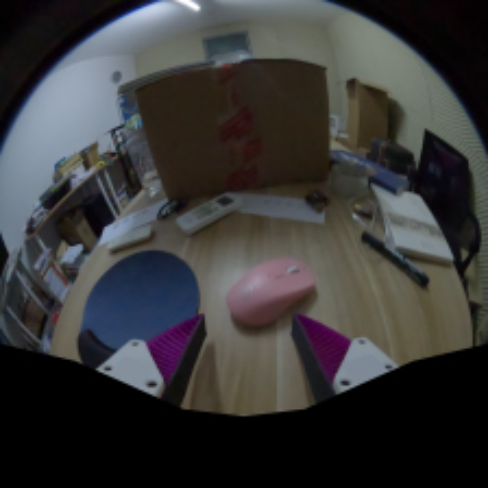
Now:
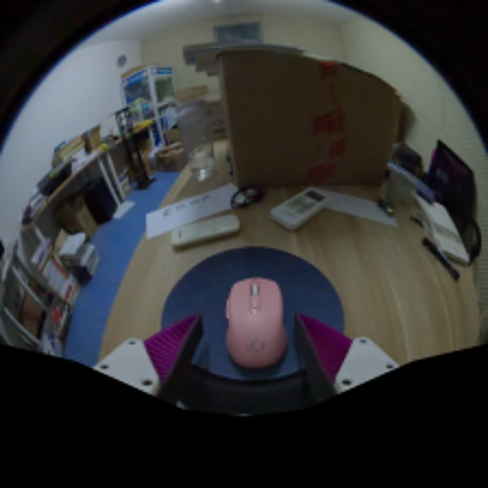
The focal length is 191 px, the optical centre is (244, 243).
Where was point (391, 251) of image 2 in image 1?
[295, 251]
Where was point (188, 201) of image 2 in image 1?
[132, 215]
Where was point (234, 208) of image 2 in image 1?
[158, 218]
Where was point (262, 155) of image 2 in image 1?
[180, 170]
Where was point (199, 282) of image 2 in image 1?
[111, 276]
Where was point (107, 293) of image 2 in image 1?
hidden
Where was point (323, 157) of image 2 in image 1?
[239, 162]
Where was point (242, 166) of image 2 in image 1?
[166, 182]
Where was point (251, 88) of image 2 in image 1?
[159, 114]
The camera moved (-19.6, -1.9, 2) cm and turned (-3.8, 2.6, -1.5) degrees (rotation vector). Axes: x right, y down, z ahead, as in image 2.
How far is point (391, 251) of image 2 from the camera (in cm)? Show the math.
Match in image 1: (295, 251)
Lens distortion: too large to triangulate
Depth: about 26.3 cm
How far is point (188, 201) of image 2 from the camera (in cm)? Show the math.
Match in image 1: (132, 215)
Lens distortion: too large to triangulate
Depth: about 41.4 cm
